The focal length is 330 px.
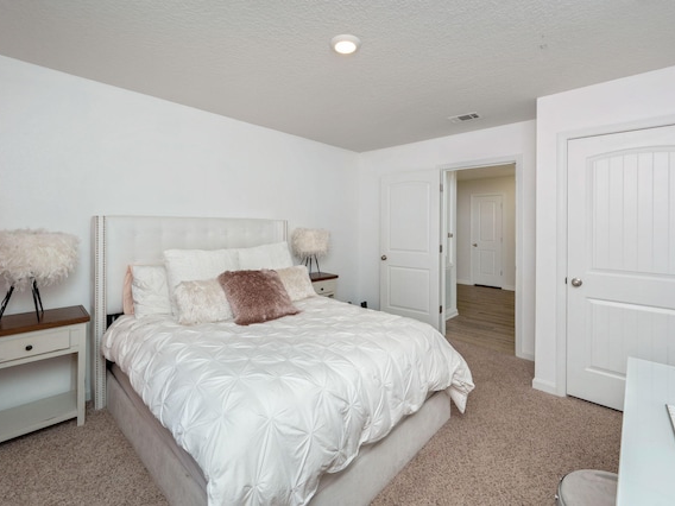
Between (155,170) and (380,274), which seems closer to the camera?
(155,170)

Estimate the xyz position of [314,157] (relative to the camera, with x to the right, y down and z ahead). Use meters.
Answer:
(-0.29, -1.22, 4.24)

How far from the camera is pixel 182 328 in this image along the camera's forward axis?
2.10 meters

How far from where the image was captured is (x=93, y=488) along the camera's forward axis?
1.72 m

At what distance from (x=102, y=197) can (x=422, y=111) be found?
2796 mm

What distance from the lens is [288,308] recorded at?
2.50 metres

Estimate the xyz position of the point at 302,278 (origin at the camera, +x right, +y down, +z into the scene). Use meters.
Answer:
(-0.31, 0.23, 3.02)

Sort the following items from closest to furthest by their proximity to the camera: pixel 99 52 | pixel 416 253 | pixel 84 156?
pixel 99 52
pixel 84 156
pixel 416 253

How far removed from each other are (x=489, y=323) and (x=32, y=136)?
5187mm

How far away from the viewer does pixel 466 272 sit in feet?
25.5

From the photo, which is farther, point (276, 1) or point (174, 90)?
point (174, 90)

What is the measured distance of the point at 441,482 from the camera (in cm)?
174

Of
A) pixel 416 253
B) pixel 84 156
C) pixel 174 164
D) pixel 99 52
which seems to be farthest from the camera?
pixel 416 253

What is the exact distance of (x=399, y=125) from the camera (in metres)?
3.51

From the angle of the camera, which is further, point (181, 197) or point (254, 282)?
point (181, 197)

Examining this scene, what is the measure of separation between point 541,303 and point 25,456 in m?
3.69

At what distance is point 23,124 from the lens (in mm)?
2296

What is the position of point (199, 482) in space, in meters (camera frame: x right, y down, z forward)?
(-0.55, 0.91, 1.34)

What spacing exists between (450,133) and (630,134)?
1.75 meters

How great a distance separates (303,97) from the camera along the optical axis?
2.80 meters

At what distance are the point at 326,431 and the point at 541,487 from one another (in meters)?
1.25

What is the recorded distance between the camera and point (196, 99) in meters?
2.86

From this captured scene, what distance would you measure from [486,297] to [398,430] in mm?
5194
